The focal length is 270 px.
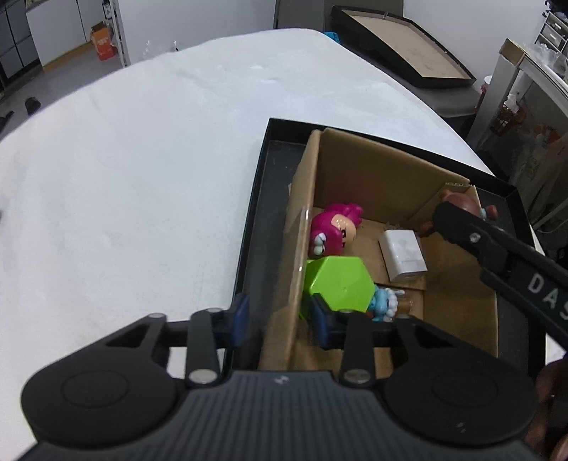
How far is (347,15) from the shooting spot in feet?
1.591

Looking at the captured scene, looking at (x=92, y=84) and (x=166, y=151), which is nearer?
(x=166, y=151)

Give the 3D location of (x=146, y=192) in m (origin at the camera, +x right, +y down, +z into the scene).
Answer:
(-0.144, -0.047, 0.259)

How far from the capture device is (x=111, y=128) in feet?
1.000

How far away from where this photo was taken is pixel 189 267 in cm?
22.5

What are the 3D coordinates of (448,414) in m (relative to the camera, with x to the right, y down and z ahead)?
(0.037, 0.040, 0.039)

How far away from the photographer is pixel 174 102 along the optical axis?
33.7 centimetres

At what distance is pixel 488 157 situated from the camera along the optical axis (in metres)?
0.643

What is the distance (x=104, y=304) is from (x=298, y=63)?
48.5 centimetres

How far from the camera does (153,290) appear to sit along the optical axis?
0.211 m

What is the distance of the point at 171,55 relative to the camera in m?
0.418

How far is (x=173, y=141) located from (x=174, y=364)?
0.830 feet

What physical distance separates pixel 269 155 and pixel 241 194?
60mm

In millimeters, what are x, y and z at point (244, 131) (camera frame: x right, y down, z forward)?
(-44, -131, 314)

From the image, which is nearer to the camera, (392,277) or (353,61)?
(392,277)

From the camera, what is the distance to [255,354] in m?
0.193

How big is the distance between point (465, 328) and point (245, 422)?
7.58 inches

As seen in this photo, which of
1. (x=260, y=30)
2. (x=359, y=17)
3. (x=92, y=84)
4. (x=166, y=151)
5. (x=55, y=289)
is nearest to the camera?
(x=55, y=289)

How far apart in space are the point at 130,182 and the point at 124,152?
58mm

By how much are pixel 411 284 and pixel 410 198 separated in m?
0.079

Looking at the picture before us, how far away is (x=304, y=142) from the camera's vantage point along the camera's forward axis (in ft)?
0.983

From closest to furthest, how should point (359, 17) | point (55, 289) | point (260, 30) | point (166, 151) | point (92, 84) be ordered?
point (55, 289)
point (166, 151)
point (92, 84)
point (359, 17)
point (260, 30)

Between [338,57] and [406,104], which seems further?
[338,57]
